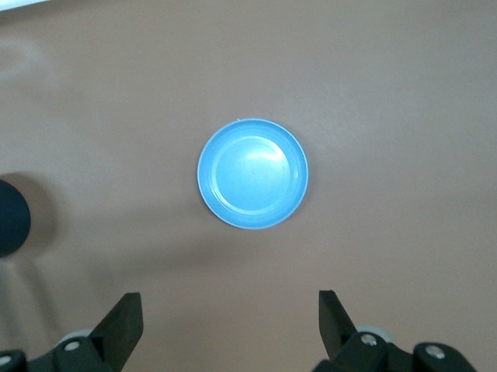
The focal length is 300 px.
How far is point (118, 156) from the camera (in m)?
0.56
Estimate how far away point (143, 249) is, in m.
0.58
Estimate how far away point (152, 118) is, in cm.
55.4
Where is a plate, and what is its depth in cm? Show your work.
Pixel: (253, 171)
Endpoints: (197, 174), (308, 174)
Size in pixels = 308 - 197 = 111 px
True size ≈ 19.9 cm
Depth = focal length × true size / size in pixels = 300 × 19.9 / 111 = 53.8 cm
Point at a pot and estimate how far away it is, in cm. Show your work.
Pixel: (12, 218)
Endpoints: (15, 188), (15, 251)
Size in pixels = 251 - 188 = 63 px
True size ≈ 12.0 cm
Depth = focal length × true size / size in pixels = 300 × 12.0 / 63 = 57.1 cm
